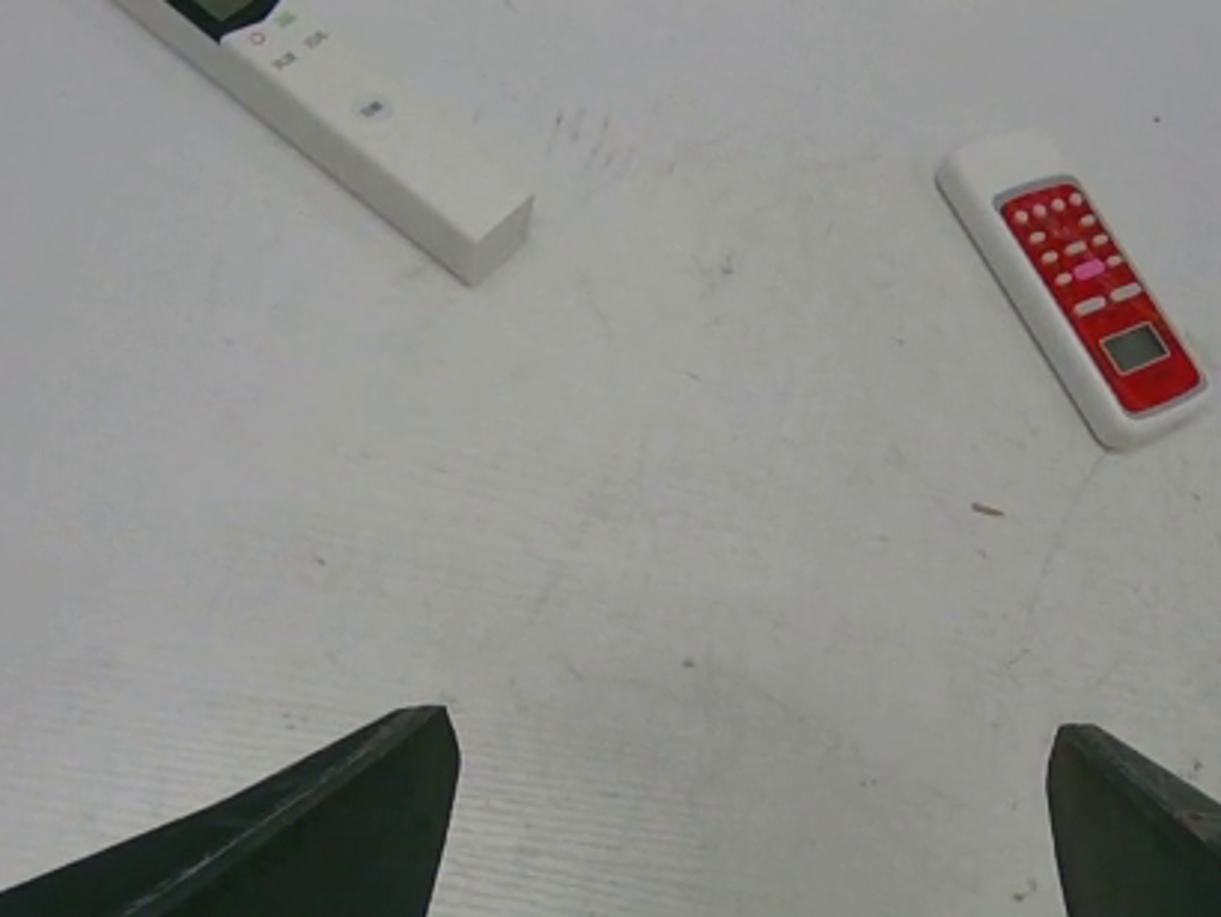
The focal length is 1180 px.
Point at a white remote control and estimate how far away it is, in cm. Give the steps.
Location: (385, 141)
Endpoints: (275, 126), (342, 42)
Size in the image = √((342 − 275)² + (126 − 42)²) = 107 px
Actual size ≈ 3.4 cm
Distance = focal length × actual size ÷ size in the image = 1180 × 3.4 ÷ 107 = 37.5 cm
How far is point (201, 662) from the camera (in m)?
0.312
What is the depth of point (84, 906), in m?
0.085
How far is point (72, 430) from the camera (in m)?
0.322
